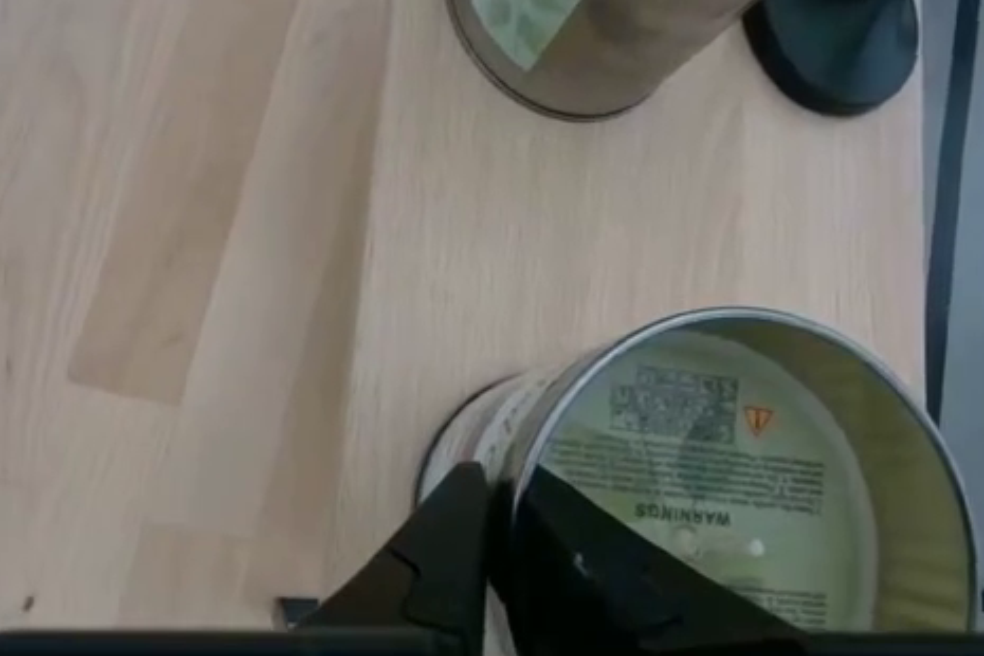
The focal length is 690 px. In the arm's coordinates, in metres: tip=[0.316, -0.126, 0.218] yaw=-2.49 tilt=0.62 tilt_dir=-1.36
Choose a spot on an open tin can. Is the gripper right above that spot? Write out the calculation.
Open tin can: at (741, 506)
Spot straight below the gripper: (385, 495)
Error right in the picture ≈ 0.050 m
Error up in the picture ≈ -0.003 m
Picture right, in the arm's axes = (cos(yaw), sin(yaw)) = (cos(-2.49), sin(-2.49)) = (-0.795, -0.606)
Picture up, in the arm's axes = (-sin(yaw), cos(yaw)) = (0.606, -0.795)
Move = error right · picture right + error up · picture up = 0.050 · (-0.795, -0.606) + (-0.003) · (0.606, -0.795) = (-0.042, -0.028) m
Goal = tip + move = (0.316, -0.126) + (-0.042, -0.028) = (0.274, -0.154) m
Distance to move = √((-0.042)² + (-0.028)²) = 0.050 m
Lined up (within 0.02 m)? 0.050 ≥ 0.02, so no
